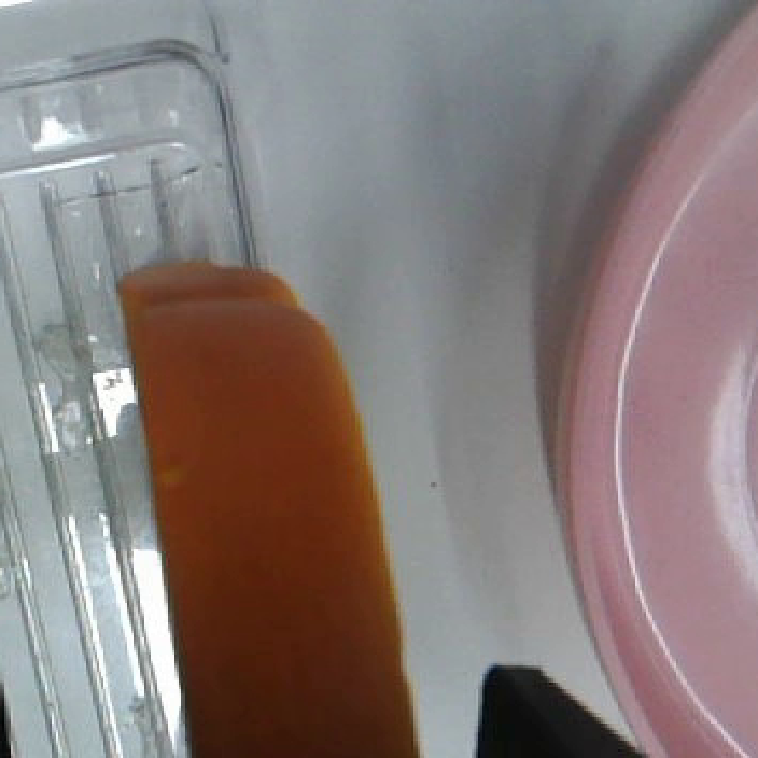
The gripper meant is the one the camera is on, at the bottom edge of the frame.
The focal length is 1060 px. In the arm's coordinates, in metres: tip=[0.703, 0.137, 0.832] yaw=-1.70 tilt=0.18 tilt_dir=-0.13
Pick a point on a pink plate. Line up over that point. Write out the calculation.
Pink plate: pixel (748, 418)
Spot straight below the gripper: (234, 749)
Error right in the image ~ 0.101 m
Error up in the image ~ 0.026 m
Image right, in the arm's axes = (cos(yaw), sin(yaw)) = (cos(-1.70), sin(-1.70)) = (-0.129, -0.992)
Image up, in the arm's axes = (-sin(yaw), cos(yaw)) = (0.992, -0.129)
Move = error right * image right + error up * image up = 0.101 * (-0.129, -0.992) + 0.026 * (0.992, -0.129) = (0.013, -0.104) m
Goal = tip + move = (0.703, 0.137) + (0.013, -0.104) = (0.716, 0.033) m
Length of the move = sqrt(0.013**2 + (-0.104)**2) = 0.105 m
Already lined up (within 0.02 m)? 0.105 >= 0.02, so no
